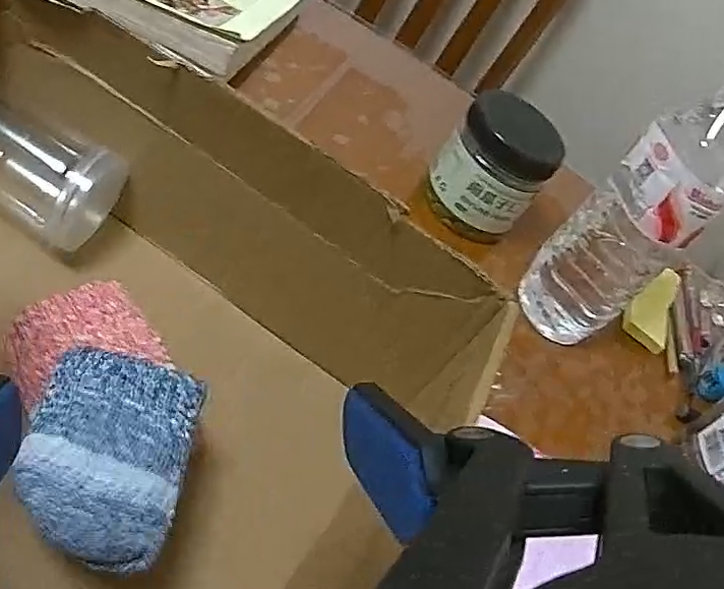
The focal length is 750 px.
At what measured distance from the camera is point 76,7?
12.26 inches

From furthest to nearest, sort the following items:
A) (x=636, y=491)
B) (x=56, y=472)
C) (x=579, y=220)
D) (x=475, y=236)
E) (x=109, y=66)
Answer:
(x=475, y=236)
(x=579, y=220)
(x=109, y=66)
(x=56, y=472)
(x=636, y=491)

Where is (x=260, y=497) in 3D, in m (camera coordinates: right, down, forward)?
(-0.042, 0.091, 0.330)

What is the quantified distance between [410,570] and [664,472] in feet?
0.125

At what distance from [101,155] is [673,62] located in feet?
3.590

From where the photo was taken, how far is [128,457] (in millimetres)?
236

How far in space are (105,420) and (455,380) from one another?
0.475 feet

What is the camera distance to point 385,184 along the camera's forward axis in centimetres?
51.3

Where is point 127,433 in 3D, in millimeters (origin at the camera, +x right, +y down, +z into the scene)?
(-76, 47, 240)

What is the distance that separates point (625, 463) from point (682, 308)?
0.537 metres

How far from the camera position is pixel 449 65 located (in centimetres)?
122.3

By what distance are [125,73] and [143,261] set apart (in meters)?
0.097

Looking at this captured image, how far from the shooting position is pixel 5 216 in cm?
34.1

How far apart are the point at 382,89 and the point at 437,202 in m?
0.127

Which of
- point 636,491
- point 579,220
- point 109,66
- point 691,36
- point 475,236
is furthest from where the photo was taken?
point 691,36

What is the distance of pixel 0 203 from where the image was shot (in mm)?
336

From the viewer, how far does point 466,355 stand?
0.327 metres

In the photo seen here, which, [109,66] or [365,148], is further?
[365,148]

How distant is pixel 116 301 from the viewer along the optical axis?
0.310m

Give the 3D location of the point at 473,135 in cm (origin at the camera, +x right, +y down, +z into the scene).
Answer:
(7.3, -9.9, 47.6)

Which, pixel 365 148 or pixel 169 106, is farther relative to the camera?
pixel 365 148

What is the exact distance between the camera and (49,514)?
0.743 ft

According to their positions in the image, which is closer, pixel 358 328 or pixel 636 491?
pixel 636 491
